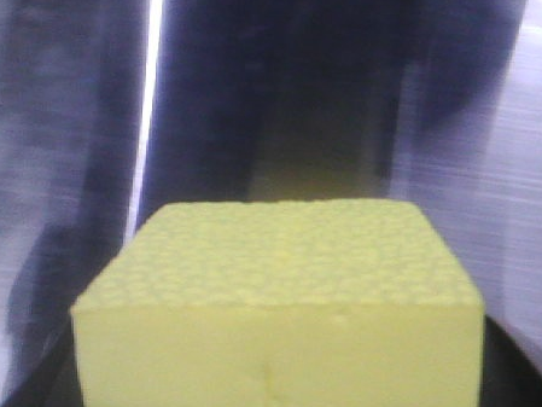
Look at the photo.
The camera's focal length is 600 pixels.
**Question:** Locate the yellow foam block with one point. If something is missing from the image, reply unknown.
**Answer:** (278, 350)

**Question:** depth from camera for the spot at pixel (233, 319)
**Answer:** 7.5 cm

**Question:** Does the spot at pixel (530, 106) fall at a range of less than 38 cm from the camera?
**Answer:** yep

